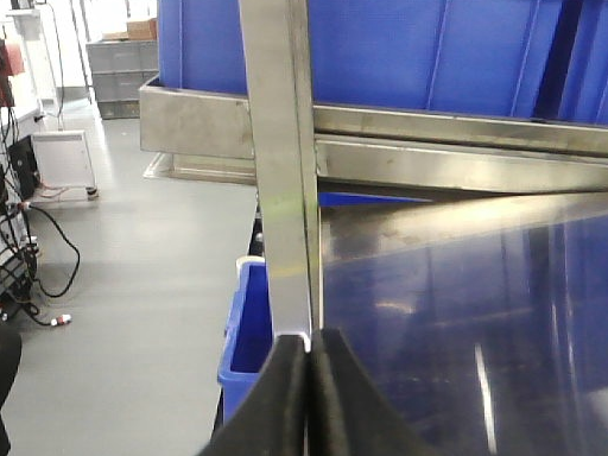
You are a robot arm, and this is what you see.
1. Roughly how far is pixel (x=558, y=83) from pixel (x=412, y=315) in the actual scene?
44.6 centimetres.
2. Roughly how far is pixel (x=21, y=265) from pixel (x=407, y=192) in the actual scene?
173.6 centimetres.
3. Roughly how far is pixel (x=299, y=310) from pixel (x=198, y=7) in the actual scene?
37.1 centimetres.
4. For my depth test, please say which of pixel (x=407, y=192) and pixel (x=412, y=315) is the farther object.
Pixel (x=407, y=192).
